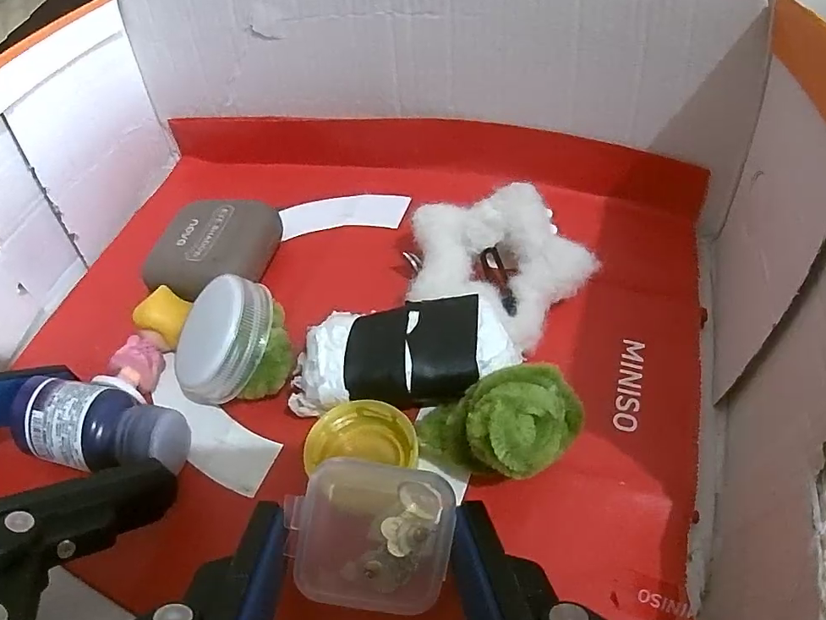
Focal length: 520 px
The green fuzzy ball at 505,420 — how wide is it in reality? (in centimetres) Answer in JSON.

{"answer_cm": 2.5}

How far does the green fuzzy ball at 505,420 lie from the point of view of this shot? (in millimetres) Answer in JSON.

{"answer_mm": 111}

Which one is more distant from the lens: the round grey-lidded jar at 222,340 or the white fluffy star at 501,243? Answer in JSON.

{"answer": "white fluffy star"}

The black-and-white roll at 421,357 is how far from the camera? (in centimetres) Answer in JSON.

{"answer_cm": 13.9}

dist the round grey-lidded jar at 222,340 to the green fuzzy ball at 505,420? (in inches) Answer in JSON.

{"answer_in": 3.2}

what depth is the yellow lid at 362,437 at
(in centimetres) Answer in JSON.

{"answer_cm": 13.6}

